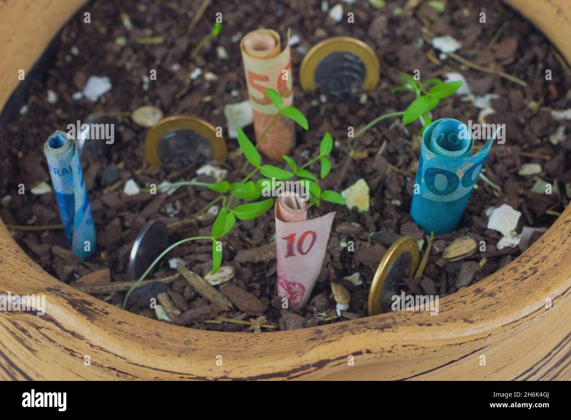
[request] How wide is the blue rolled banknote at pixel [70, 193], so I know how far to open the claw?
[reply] Best guess: 1.0 cm.
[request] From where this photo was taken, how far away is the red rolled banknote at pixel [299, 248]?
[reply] Looks like 27.1 cm.
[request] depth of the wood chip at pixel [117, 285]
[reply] Depth: 30.1 cm.
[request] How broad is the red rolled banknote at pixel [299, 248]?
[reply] About 1.4 cm.
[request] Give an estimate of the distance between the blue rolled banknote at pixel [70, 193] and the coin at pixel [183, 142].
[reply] It's about 5.2 cm.
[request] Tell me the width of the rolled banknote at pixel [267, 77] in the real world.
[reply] I'd estimate 1.5 cm.
